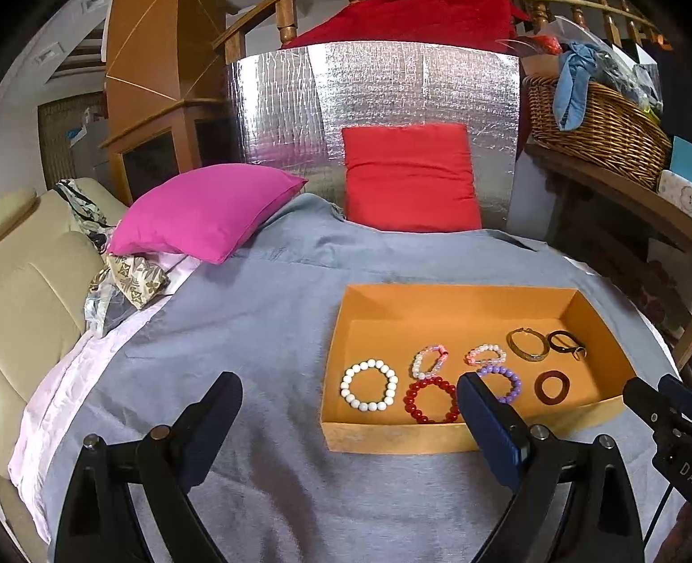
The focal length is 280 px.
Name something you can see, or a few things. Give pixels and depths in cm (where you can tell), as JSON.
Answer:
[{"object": "dark red ring", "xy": [552, 387]}, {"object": "gold bangle", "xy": [527, 345]}, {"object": "silver foil board", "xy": [374, 90], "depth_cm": 73.9}, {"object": "beige sofa", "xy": [30, 296]}, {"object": "black band", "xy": [567, 343]}, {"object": "pink cushion", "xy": [204, 213], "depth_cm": 42.7}]

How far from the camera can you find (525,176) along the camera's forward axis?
32.44 inches

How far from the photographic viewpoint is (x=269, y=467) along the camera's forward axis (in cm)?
21.5

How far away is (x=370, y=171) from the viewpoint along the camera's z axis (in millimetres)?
778

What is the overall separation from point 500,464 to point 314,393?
25.6 cm

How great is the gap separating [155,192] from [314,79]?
62.0 centimetres

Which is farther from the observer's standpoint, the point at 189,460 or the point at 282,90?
the point at 282,90

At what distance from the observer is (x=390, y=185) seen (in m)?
0.75

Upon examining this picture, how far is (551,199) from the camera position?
33.18 inches

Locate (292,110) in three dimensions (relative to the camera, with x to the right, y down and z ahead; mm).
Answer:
(-181, -588, 795)

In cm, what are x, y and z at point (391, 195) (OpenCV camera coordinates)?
(12.8, -24.5, 74.5)

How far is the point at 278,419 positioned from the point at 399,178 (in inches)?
27.68

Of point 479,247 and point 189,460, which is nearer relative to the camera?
point 189,460

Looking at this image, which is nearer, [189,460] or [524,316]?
[189,460]

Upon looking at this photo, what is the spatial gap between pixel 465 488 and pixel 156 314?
0.55 m

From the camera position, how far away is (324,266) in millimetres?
521

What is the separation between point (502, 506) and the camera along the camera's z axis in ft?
0.50

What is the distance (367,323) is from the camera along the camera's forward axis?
1.248ft
